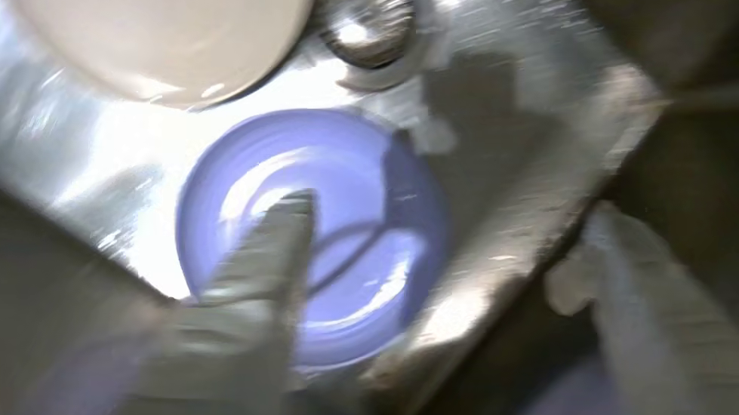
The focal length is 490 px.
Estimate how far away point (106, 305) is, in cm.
35.0
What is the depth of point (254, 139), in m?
0.347
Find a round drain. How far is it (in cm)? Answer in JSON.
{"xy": [367, 15], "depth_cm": 37.1}
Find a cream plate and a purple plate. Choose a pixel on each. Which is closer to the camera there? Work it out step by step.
Cream plate: pixel (163, 23), depth ≈ 32.8 cm
Purple plate: pixel (349, 207), depth ≈ 37.2 cm
Depths: 32.8 < 37.2
Closer to the camera: cream plate
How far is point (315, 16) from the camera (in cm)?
36.8
